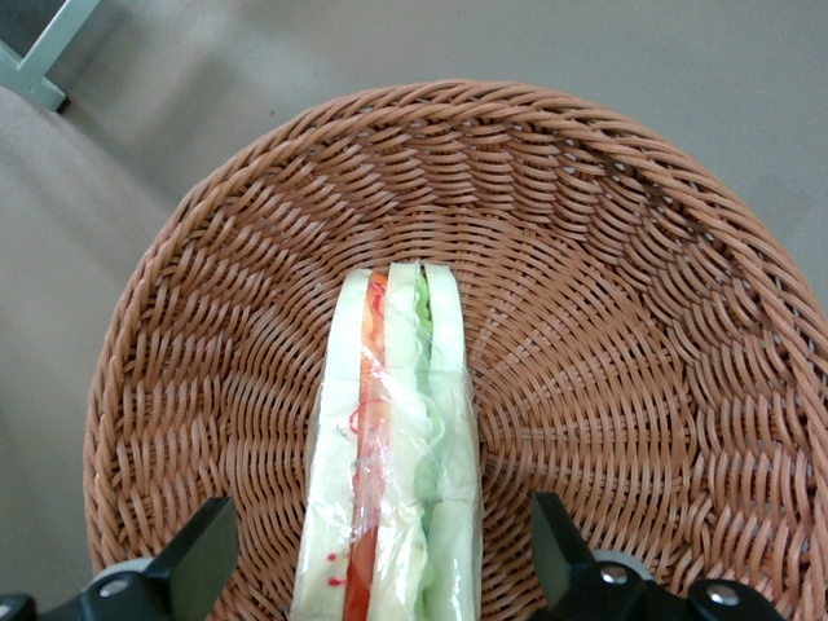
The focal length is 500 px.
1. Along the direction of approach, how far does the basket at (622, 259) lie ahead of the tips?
6.4 cm.
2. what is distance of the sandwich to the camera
15.0 cm.
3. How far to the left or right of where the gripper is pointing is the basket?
Right by 10.1 cm.
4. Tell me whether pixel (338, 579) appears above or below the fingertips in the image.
Below.
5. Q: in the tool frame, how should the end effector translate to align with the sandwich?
Right by 0.5 cm and up by 1.8 cm.
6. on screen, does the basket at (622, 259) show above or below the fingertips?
Above.
